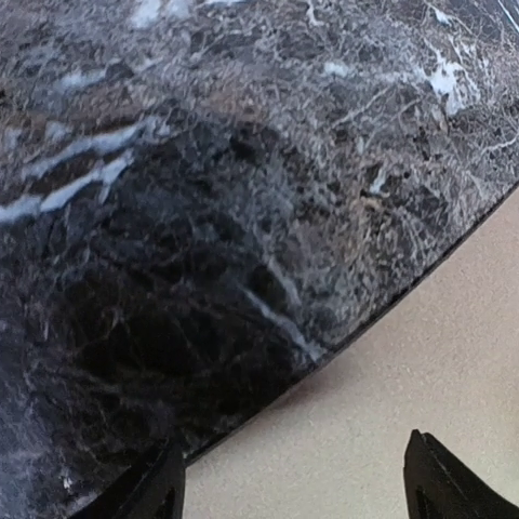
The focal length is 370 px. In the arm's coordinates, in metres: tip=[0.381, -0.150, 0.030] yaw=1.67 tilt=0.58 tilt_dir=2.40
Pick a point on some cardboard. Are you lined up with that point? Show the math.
Cardboard: pixel (473, 362)
Spot straight below the gripper: (272, 432)
Error right in the picture ~ 0.094 m
Error up in the picture ~ 0.006 m
Picture right, in the arm's axes = (cos(yaw), sin(yaw)) = (cos(1.67), sin(1.67)) = (-0.099, 0.995)
Picture up, in the arm's axes = (-sin(yaw), cos(yaw)) = (-0.995, -0.099)
Move = error right * picture right + error up * picture up = 0.094 * (-0.099, 0.995) + 0.006 * (-0.995, -0.099) = (-0.015, 0.093) m
Goal = tip + move = (0.381, -0.150) + (-0.015, 0.093) = (0.366, -0.057) m
Length of the move = sqrt((-0.015)**2 + 0.093**2) = 0.094 m
Lined up (within 0.02 m)? 0.094 >= 0.02, so no
